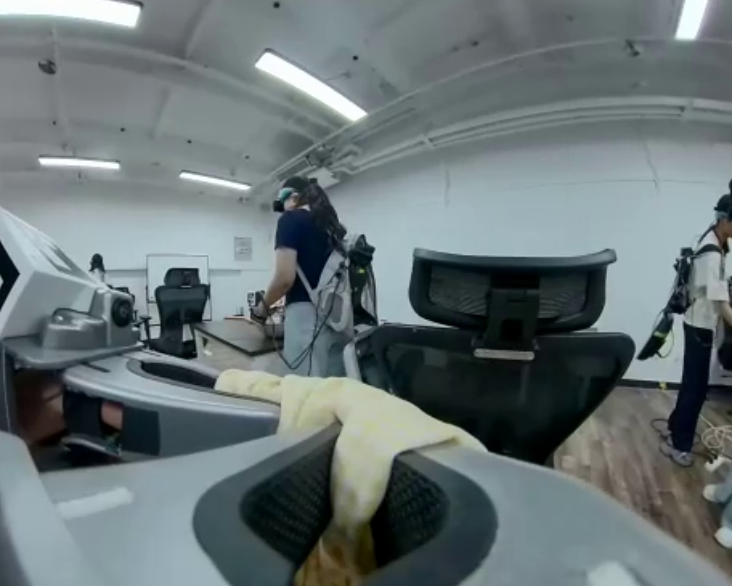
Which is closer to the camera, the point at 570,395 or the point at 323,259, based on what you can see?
the point at 570,395

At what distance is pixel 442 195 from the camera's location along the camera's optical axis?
300.4 cm

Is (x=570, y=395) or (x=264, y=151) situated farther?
(x=264, y=151)

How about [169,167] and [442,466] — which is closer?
[442,466]

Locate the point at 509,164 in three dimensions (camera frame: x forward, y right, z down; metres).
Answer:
(2.460, 1.693, -1.522)

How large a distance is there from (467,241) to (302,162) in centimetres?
274.1

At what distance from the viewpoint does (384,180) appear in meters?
3.519

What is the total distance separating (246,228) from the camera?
496.7cm

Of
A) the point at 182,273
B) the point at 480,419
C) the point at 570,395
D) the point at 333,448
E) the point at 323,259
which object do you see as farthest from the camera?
the point at 182,273

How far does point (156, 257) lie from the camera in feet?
11.510

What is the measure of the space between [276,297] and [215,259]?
4429mm

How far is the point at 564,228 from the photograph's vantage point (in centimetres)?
216.1

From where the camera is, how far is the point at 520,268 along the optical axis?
27.7 centimetres

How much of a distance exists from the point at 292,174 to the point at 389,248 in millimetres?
2087

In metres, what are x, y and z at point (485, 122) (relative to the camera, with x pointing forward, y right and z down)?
(2.131, 1.262, -1.796)

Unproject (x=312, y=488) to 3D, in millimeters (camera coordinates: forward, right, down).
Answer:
(72, -19, 72)

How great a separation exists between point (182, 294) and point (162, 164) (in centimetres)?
318.2

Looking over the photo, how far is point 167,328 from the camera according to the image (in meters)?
1.779

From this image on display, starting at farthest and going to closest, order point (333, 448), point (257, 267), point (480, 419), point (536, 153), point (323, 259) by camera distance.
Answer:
point (257, 267)
point (536, 153)
point (323, 259)
point (480, 419)
point (333, 448)

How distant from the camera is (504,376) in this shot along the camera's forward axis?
39.8cm

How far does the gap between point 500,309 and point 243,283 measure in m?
5.449

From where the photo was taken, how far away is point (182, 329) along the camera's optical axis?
1827mm

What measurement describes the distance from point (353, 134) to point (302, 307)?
317.3cm
